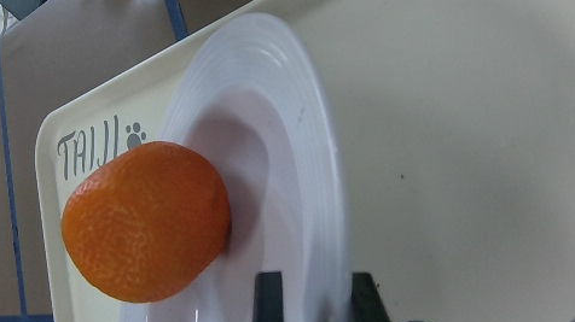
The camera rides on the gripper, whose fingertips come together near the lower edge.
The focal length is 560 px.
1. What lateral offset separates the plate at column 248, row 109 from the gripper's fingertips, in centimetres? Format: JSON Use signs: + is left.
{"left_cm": 2.2}
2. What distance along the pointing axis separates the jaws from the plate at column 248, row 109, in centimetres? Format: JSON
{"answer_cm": 8.8}
